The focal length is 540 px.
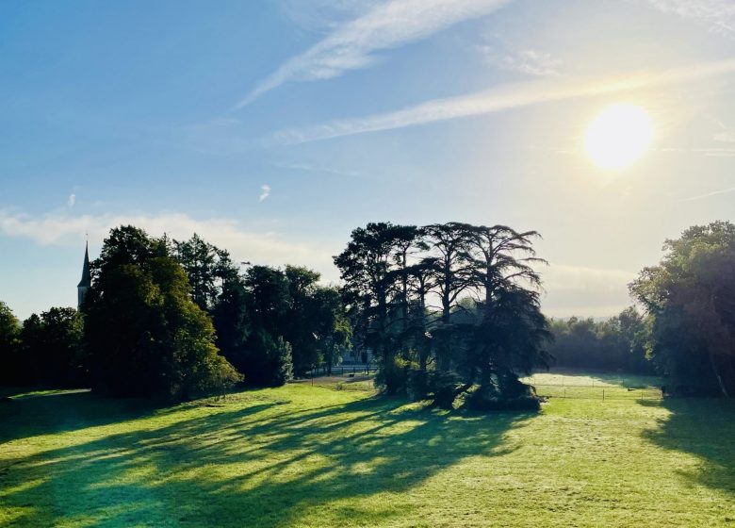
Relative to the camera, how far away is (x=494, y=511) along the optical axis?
14.8 m

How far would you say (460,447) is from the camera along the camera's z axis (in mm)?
24891

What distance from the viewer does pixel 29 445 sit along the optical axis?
26359 mm

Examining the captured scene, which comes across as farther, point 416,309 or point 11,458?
point 416,309

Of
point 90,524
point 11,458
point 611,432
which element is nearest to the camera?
point 90,524

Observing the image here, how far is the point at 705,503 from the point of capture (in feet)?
48.9

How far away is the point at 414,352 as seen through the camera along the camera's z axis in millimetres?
47969

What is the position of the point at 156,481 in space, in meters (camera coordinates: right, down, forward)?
(-7.10, 7.32, 18.33)

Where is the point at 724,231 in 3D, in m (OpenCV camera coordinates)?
(28.96, -2.64, 44.16)

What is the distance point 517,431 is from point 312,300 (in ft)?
152

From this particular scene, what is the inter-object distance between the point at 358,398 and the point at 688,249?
97.5ft

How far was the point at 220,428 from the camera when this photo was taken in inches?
1227

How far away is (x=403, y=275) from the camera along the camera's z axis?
4828cm

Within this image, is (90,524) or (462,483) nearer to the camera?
(90,524)

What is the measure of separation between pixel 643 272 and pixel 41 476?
45718 mm

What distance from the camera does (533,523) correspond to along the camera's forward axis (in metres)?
13.8

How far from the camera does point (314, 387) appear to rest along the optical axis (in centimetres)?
6050

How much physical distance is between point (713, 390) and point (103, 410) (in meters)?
45.3

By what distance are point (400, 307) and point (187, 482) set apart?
3318cm

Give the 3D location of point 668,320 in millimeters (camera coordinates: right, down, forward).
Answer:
(21575, 4018, 38969)

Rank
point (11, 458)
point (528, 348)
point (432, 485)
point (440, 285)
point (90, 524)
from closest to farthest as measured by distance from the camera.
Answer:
point (90, 524) < point (432, 485) < point (11, 458) < point (528, 348) < point (440, 285)

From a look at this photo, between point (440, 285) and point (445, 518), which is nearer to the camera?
point (445, 518)

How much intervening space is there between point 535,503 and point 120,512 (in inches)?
457
